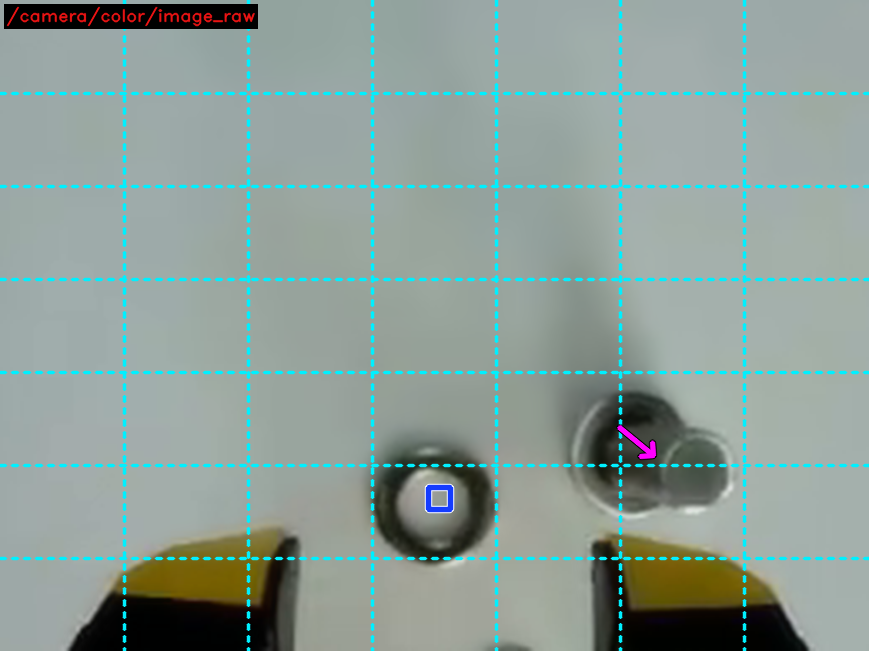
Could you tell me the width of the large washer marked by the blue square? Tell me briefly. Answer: roughly 3.5 cm
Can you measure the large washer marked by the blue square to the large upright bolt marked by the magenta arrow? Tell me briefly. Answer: I get 7.7 cm.
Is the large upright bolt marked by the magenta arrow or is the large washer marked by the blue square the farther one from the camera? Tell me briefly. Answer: I think the large washer.
